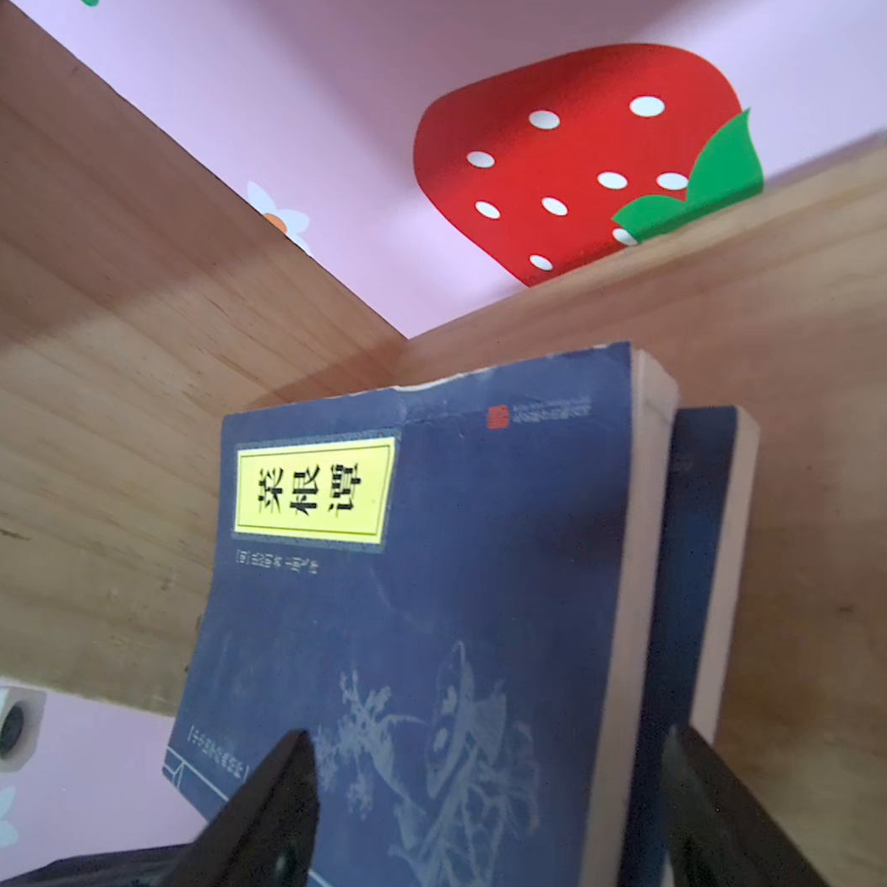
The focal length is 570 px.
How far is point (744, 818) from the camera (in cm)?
7.3
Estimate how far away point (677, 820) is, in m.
0.091
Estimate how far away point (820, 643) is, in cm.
12.5
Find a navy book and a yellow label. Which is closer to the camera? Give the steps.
Navy book: pixel (710, 463), depth ≈ 12.2 cm
Yellow label: pixel (315, 491), depth ≈ 18.9 cm
Depths: 12.2 < 18.9
Closer: navy book
